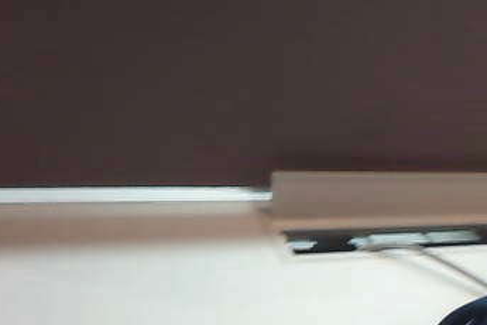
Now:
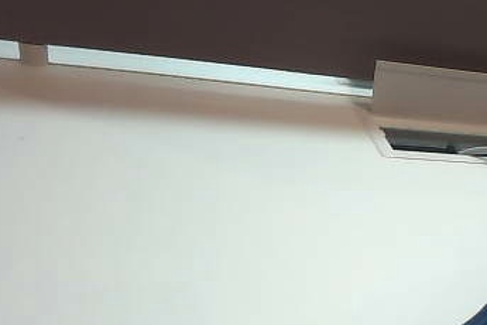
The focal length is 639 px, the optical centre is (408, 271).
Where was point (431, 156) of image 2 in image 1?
[330, 256]
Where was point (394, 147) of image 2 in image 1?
[295, 252]
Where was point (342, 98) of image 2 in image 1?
[243, 204]
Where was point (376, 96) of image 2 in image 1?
[275, 203]
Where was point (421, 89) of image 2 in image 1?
[317, 192]
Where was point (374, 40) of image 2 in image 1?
[269, 152]
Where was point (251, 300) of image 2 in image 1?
out of view
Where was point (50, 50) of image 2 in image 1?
out of view
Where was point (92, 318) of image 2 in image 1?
out of view
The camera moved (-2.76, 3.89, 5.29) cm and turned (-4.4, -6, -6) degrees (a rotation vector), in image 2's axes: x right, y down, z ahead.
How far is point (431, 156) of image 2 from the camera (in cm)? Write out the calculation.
Match in image 1: (330, 256)
Lens distortion: small
With the camera's turn undone = (330, 256) rotated by (4.4, 6, 6) degrees = (402, 202)
Disparity in y = 202 - 156 = 46 px
Pixels from centre = 202 - 271 = -69 px
Depth = (focal length * move down - pixels from centre * move ahead) / disparity = (639 * 3.89 - (-69) * 5.29) / 46 = (2485.71 - (-365.01)) / 46 = 2850.72 / 46 = 62.0 cm
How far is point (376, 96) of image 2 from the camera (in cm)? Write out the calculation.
Match in image 1: (275, 203)
Lens distortion: small
With the camera's turn undone = (275, 203) rotated by (4.4, 6, 6) degrees = (353, 144)
Disparity in y = 144 - 96 = 48 px
Pixels from centre = 144 - 271 = -127 px
Depth = (focal length * move down - pixels from centre * move ahead) / disparity = (639 * 3.89 - (-127) * 5.29) / 48 = (2485.71 - (-671.83)) / 48 = 3157.54 / 48 = 65.8 cm
